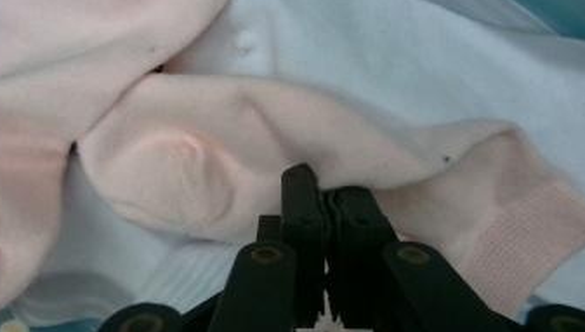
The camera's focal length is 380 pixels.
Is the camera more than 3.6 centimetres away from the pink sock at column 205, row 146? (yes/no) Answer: Yes.
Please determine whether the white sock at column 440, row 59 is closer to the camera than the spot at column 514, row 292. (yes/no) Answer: No.
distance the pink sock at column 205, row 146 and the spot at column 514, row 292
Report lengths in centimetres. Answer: About 7.9 centimetres.
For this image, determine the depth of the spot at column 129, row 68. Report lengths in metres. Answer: 0.086 metres, roughly.
